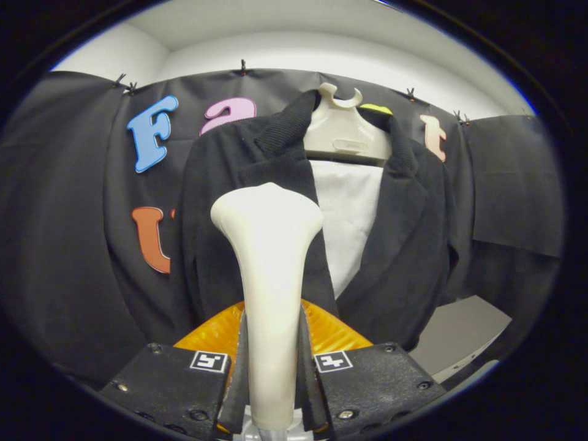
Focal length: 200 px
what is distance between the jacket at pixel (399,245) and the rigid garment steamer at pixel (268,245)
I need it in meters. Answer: About 0.153 m
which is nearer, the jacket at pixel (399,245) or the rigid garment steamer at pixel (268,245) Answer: The rigid garment steamer
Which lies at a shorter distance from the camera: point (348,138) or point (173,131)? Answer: Point (348,138)
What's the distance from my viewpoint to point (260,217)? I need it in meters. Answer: About 0.126 m
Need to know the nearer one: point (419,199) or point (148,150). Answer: Point (419,199)
